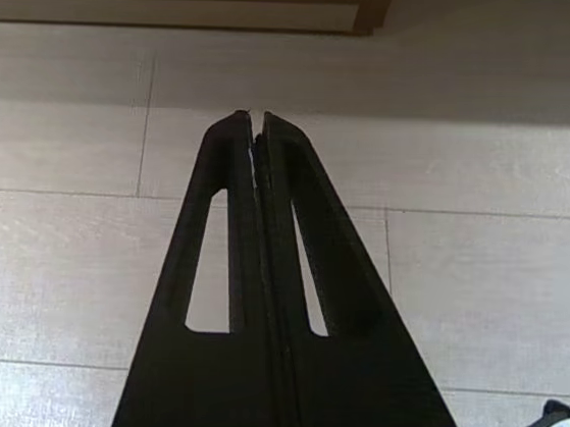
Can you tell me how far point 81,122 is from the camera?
0.79m

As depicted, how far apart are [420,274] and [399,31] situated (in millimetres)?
335

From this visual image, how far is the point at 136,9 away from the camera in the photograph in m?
0.82

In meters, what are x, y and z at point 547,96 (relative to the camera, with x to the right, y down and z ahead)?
(0.323, -0.149, 0.865)

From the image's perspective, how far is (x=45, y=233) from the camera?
733mm

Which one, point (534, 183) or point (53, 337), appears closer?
point (53, 337)

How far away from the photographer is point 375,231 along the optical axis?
2.535 ft

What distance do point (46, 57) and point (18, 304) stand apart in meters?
0.33

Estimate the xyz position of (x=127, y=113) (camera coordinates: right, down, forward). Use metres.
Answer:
(-0.197, -0.126, 0.805)

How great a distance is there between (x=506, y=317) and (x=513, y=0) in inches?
17.38

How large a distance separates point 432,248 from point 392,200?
0.07m

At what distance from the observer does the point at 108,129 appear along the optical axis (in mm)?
793

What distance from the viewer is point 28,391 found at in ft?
2.18

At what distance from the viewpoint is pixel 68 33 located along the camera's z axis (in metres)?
0.84

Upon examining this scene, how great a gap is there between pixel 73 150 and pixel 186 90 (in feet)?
0.53

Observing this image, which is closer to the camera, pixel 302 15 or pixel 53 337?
pixel 53 337

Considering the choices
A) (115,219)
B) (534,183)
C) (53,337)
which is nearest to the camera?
(53,337)

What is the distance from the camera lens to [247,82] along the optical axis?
2.748 ft

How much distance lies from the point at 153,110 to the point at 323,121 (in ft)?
0.69

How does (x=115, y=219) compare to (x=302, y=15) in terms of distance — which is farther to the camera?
(x=302, y=15)

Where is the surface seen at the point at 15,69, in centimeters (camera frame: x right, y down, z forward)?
(-35.1, -18.8, 81.5)

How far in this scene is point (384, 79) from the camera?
0.86 metres

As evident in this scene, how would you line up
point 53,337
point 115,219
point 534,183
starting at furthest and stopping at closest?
point 534,183
point 115,219
point 53,337
